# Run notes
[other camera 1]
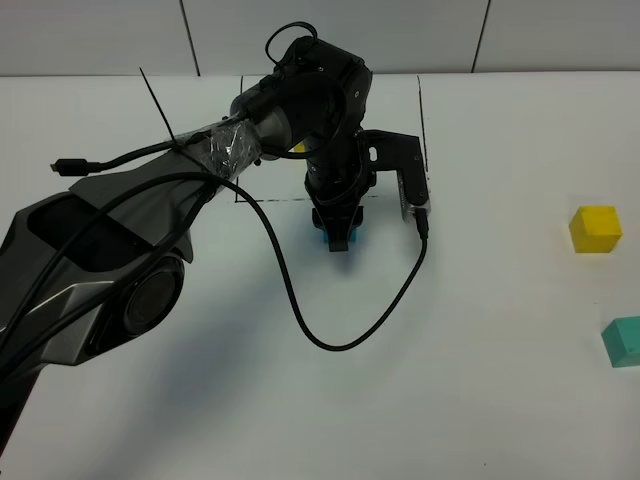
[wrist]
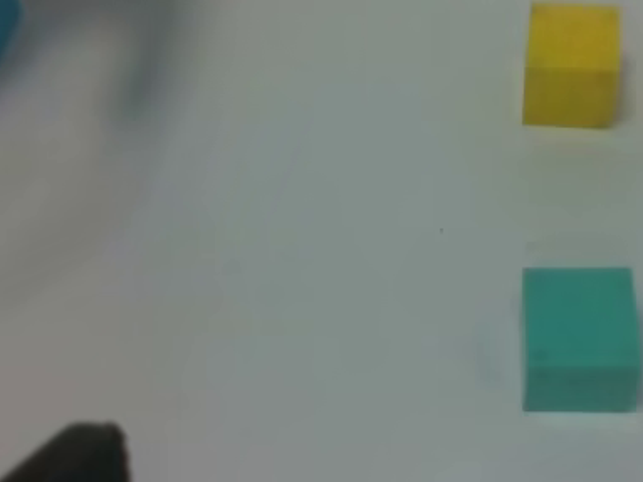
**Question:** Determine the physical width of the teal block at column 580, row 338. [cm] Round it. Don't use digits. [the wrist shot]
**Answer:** Four centimetres

